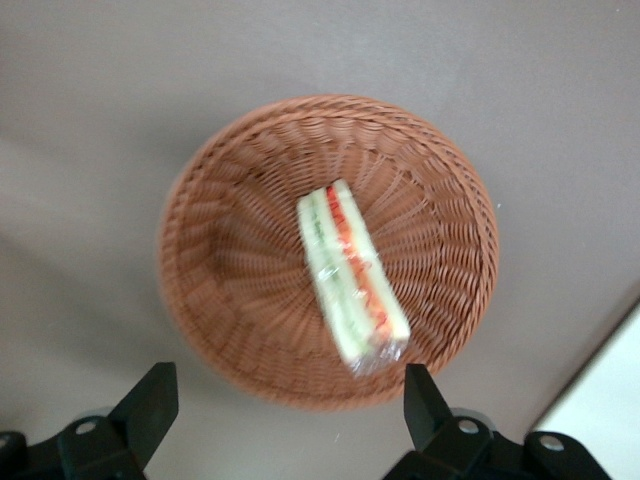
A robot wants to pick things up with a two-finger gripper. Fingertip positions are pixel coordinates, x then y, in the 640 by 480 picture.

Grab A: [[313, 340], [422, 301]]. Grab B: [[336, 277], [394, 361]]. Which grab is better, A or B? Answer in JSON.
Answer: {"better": "A", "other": "slips"}

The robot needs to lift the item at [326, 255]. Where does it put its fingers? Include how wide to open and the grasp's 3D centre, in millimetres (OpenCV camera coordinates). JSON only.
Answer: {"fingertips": [[313, 301], [418, 326]], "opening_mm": 82, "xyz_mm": [33, 51, 290]}

